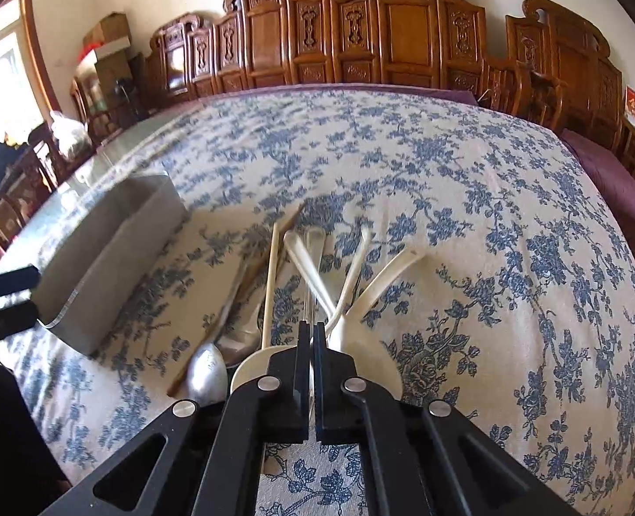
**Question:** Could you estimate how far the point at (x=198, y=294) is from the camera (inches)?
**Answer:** I'd estimate 8.3 inches.

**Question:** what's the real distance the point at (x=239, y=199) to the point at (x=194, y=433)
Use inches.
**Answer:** Straight line: 10.6 inches.

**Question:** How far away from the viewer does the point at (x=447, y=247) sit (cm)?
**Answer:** It's about 21.2 centimetres away.

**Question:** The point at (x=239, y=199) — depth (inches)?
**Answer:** I'd estimate 11.5 inches.

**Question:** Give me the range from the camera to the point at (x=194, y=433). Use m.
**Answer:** Roughly 0.055 metres.

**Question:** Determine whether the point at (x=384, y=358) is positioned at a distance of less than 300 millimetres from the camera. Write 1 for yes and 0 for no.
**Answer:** 1

